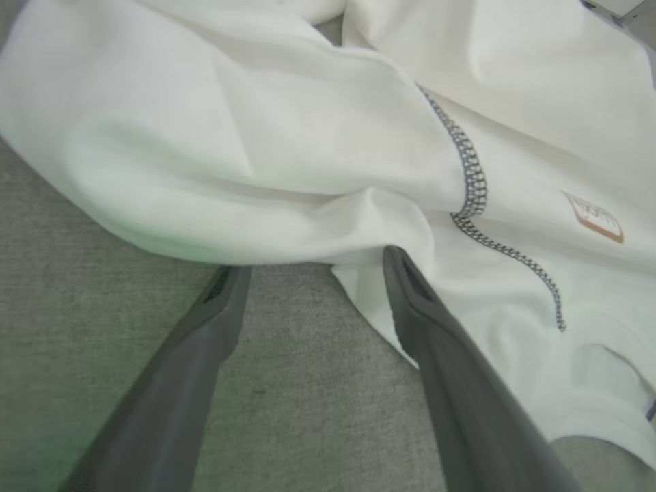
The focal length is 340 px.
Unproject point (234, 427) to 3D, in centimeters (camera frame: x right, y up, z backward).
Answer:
(-2.7, -5.2, -9.6)

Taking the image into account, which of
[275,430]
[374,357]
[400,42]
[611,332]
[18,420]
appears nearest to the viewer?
[18,420]

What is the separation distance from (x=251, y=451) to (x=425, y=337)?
62 millimetres

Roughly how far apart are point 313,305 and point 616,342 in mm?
171

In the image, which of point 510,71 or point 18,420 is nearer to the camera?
point 18,420

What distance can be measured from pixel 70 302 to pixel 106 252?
0.051 feet

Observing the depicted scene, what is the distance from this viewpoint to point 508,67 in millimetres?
153

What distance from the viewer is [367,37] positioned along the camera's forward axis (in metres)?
0.148

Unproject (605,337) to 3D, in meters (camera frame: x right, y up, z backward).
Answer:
(0.142, -0.047, -0.177)

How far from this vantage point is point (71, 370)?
80mm

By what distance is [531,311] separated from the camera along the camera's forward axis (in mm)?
146

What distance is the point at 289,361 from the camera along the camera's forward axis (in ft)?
0.349

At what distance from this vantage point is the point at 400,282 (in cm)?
9.1

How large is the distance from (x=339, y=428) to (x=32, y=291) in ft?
0.321

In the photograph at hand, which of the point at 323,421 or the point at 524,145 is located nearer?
the point at 323,421

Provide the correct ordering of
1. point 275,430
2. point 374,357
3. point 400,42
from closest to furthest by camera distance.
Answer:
point 275,430
point 374,357
point 400,42

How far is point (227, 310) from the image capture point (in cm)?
8.2

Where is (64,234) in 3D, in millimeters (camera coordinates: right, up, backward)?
(-72, 3, -84)

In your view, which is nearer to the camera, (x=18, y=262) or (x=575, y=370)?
(x=18, y=262)

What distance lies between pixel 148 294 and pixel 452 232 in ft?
0.365

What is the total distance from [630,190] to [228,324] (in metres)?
0.218

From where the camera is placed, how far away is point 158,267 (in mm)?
93

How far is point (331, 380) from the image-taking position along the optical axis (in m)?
0.111
